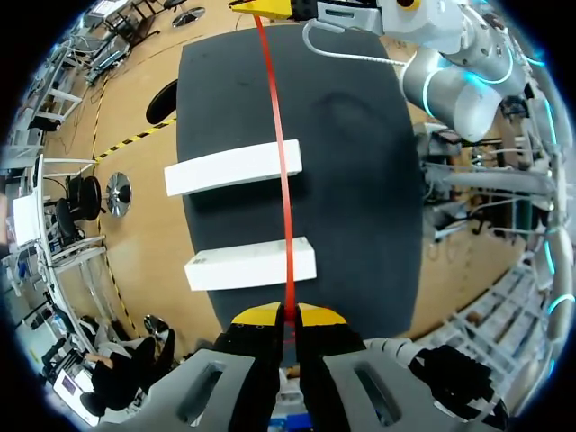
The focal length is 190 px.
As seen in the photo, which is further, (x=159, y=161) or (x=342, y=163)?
(x=159, y=161)

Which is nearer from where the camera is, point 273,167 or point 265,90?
point 273,167

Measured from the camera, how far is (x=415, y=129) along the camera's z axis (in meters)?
0.991

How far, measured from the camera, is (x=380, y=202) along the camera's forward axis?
488 millimetres

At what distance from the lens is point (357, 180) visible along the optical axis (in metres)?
0.472

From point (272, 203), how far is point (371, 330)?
0.554 metres

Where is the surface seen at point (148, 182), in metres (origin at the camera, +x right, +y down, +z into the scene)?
(-1.075, -0.303, 1.112)

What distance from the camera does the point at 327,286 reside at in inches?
20.19

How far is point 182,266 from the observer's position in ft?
4.054

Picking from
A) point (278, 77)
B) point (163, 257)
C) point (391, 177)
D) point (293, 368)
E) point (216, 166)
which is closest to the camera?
point (216, 166)

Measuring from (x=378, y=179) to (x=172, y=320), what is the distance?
1858 mm

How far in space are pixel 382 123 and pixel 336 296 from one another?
0.522m

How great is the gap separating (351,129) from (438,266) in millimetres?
1771

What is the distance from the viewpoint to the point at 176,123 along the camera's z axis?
402 millimetres

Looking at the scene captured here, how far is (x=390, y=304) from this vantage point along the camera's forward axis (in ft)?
1.803

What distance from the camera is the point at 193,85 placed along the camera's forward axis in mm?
384

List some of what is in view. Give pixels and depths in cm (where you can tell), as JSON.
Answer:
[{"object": "red tape", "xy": [284, 179]}, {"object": "black table", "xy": [361, 179], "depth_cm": 47.3}]

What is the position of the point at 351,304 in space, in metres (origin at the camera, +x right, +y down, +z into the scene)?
(0.182, 0.254, 0.532)
